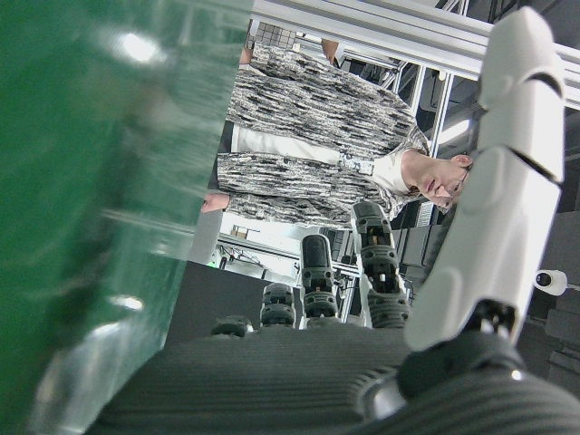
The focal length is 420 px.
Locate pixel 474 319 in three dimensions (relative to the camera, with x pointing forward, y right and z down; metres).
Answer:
(0.087, 0.038, 0.020)

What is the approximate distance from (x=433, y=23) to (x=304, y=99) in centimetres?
78.9

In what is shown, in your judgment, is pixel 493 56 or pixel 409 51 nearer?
pixel 493 56

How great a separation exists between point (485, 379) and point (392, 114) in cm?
138.7

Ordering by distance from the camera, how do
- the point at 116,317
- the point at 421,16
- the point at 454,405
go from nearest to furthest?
1. the point at 454,405
2. the point at 116,317
3. the point at 421,16

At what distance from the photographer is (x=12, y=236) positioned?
91 mm

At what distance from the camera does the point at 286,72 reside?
4.395 feet

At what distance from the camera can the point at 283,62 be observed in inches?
52.62

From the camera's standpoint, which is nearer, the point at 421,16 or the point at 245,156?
the point at 421,16

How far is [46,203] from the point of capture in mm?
94

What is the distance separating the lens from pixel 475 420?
8.1cm

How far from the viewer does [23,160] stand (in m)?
0.09

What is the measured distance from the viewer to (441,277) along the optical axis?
8.9 cm

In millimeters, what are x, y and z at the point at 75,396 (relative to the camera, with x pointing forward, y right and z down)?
(122, -63, 51)

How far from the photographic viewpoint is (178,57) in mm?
135

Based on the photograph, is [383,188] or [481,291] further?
[383,188]

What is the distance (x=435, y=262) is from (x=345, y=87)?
1.36 meters

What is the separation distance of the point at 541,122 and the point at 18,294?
0.12m

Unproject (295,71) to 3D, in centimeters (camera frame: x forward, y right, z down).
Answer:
(134.3, 1.5, -47.8)

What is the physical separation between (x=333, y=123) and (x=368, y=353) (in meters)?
1.30

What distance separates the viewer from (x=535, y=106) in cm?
9.0

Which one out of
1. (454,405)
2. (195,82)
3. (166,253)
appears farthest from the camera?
(166,253)

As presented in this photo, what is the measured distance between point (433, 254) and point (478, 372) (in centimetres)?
2.7
